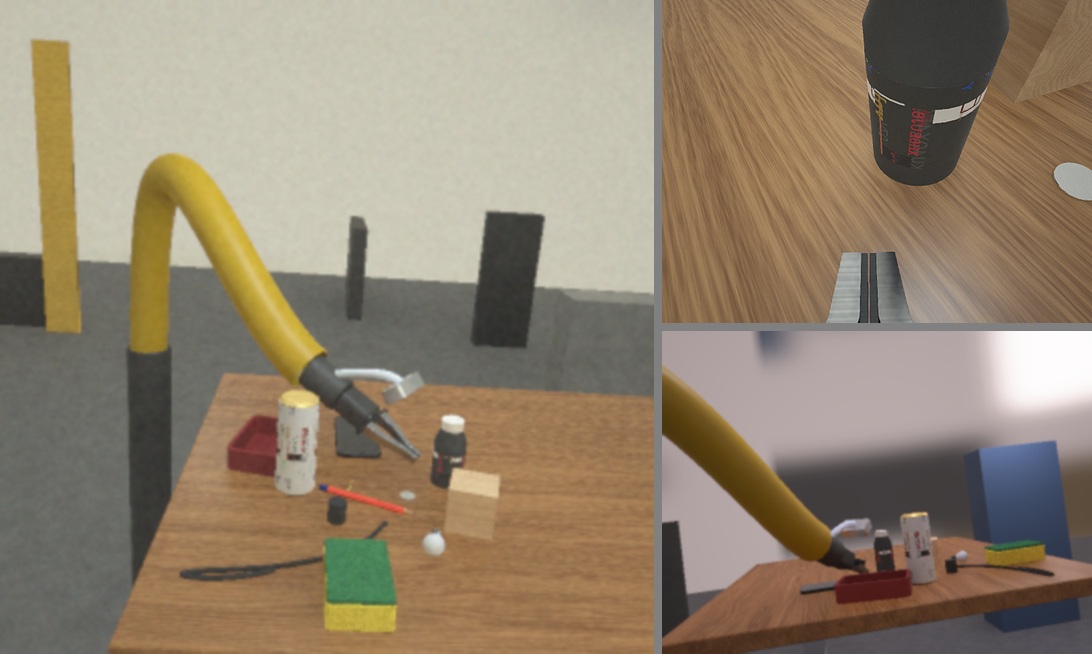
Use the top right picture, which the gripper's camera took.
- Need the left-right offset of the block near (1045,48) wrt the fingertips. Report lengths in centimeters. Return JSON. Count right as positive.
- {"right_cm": 8.9}
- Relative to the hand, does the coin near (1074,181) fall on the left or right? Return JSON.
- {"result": "right"}
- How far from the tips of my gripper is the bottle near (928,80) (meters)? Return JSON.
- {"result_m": 0.067}
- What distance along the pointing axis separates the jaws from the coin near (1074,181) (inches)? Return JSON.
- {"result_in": 1.2}
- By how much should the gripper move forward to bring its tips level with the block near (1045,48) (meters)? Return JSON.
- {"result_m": 0.068}
